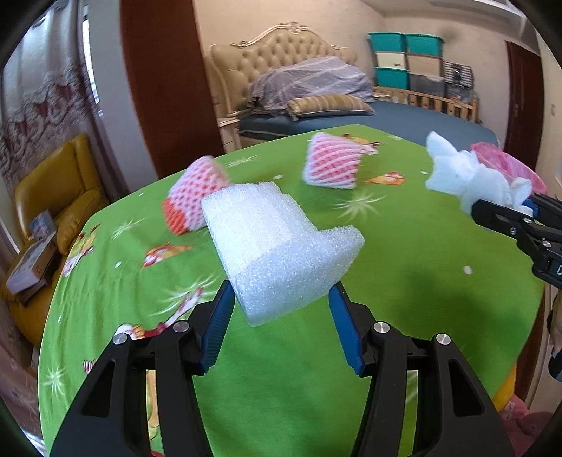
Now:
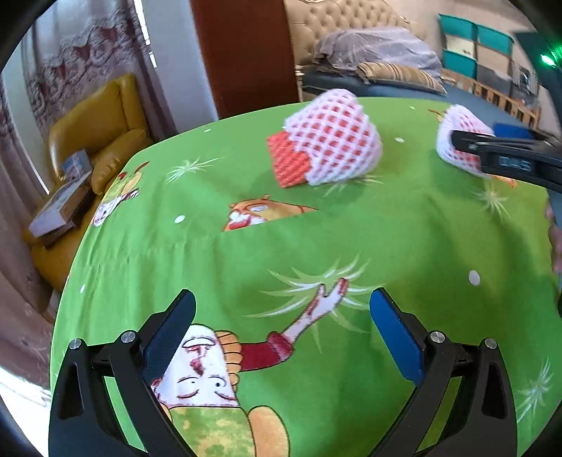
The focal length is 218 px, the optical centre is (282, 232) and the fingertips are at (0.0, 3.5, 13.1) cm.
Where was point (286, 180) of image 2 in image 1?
[176, 230]
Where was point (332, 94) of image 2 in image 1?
[196, 163]
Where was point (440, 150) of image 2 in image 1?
[306, 178]
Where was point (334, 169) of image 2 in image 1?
[200, 217]
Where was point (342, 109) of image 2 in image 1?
[197, 174]
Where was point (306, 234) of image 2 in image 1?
[185, 263]
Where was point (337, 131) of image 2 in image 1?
[195, 191]
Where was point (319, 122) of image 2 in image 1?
[185, 187]
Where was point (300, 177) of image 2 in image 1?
[183, 227]
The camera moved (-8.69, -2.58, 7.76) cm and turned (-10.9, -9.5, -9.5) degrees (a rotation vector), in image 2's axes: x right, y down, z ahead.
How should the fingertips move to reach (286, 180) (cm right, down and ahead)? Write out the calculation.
Same point in image 1: (176, 230)
Lens distortion: too large to triangulate
Depth by eye ≈ 18.2 cm
Right of the camera ≈ 0.3 cm
Down from the camera ≈ -4.5 cm
From the fingertips = (right, down, depth) − fingertips = (0.3, -4.5, 18.2) − (0.0, 3.5, 13.1) = (0.3, -8.0, 5.1) cm
Between the fingers? no
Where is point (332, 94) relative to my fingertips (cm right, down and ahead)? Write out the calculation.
Same point in image 1: (196, 163)
Lens distortion: too large to triangulate
Depth by eye ≈ 14.7 cm
Right of the camera ≈ 4.0 cm
Down from the camera ≈ -11.2 cm
From the fingertips = (right, down, depth) − fingertips = (4.0, -11.2, 14.7) − (0.0, 3.5, 13.1) = (4.0, -14.7, 1.6) cm
Between the fingers? no
